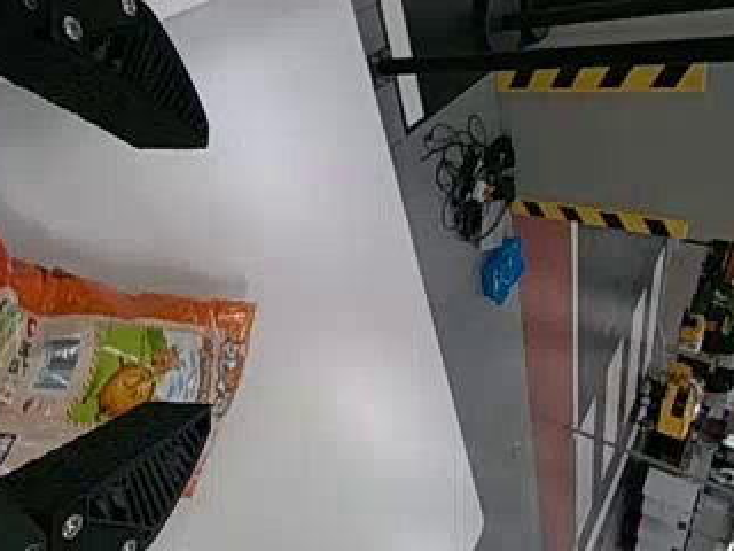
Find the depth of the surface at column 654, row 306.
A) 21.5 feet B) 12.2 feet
A
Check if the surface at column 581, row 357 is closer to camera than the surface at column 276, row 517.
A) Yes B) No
B
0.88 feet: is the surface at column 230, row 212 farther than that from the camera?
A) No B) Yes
B
